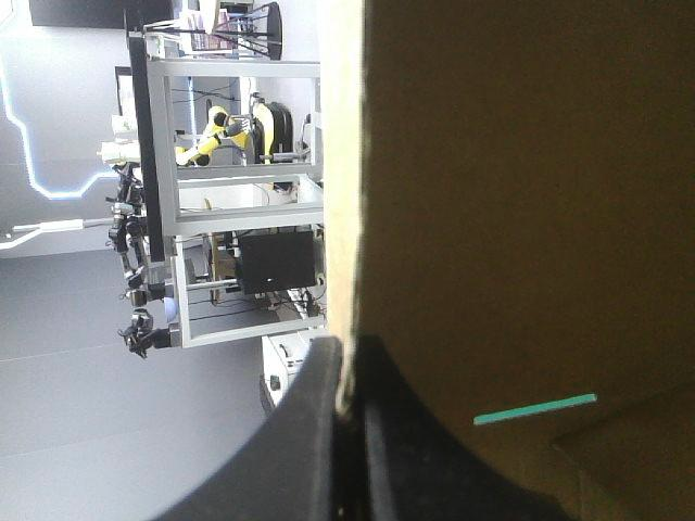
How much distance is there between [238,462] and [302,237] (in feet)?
4.545

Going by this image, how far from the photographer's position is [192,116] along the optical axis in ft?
7.554

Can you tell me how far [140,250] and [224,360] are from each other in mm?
554

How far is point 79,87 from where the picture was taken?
7.651ft

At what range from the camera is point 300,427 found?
0.081 metres

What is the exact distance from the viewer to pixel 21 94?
7.397 ft

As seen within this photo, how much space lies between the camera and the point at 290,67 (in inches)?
50.71

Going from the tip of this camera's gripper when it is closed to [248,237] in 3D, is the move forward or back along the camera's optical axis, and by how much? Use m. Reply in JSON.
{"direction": "forward", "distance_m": 1.286}

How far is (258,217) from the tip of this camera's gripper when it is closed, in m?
1.106

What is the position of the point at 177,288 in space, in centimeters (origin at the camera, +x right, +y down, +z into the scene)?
(-38.0, 12.5, 123.6)

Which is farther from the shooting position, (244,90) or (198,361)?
(244,90)

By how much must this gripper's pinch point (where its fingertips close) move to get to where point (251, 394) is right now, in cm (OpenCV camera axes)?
(-26.7, 43.5, 144.0)

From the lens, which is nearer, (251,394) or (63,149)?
(251,394)

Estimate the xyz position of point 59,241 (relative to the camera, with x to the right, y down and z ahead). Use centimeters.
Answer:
(-107.1, 3.0, 204.5)

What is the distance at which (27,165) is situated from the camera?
7.503 ft

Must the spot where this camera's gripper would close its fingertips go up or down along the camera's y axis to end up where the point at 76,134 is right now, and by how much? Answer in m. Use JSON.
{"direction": "up", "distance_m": 0.463}

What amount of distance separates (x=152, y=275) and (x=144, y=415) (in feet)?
1.532

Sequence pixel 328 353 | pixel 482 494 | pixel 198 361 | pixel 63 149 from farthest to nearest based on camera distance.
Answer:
pixel 63 149 → pixel 198 361 → pixel 328 353 → pixel 482 494

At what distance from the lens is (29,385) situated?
1489 millimetres

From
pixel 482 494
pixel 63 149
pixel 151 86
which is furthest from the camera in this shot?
pixel 63 149

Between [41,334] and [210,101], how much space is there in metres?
1.135

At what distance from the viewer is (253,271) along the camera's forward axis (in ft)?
4.661

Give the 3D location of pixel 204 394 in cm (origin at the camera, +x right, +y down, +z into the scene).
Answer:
(-39.4, 45.9, 153.7)

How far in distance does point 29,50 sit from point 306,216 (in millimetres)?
1722

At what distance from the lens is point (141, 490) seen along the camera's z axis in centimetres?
127.3

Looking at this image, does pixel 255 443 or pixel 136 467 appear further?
pixel 136 467
